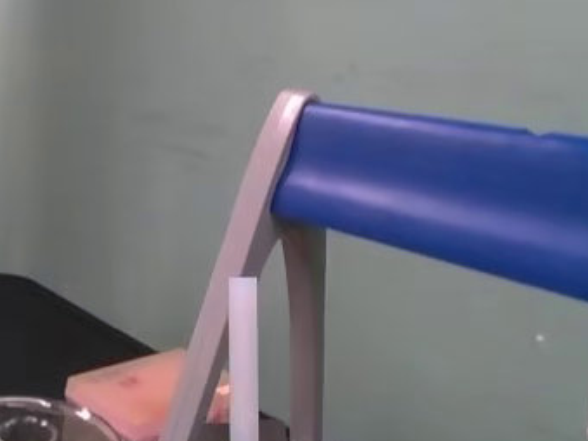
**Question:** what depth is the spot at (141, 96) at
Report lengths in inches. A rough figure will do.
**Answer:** about 44in

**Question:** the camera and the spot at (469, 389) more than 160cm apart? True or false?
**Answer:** false

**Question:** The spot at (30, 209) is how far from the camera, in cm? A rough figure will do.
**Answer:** about 141cm

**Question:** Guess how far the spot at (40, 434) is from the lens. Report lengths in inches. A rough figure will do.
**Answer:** about 12in

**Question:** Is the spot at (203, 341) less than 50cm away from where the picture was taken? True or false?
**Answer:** true

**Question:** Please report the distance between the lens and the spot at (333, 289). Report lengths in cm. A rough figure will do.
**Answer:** about 87cm

